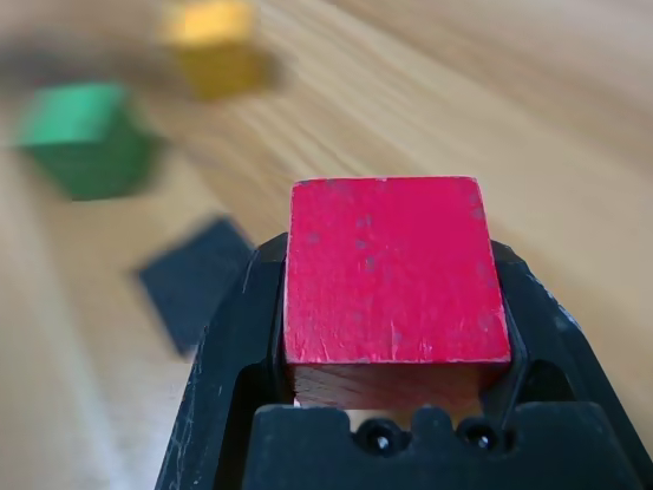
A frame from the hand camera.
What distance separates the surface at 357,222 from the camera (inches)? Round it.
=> 4 in
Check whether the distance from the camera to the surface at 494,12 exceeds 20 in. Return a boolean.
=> false
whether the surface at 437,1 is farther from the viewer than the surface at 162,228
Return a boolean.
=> true
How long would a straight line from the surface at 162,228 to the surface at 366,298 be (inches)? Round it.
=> 6 in
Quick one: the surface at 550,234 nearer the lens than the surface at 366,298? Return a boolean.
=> false
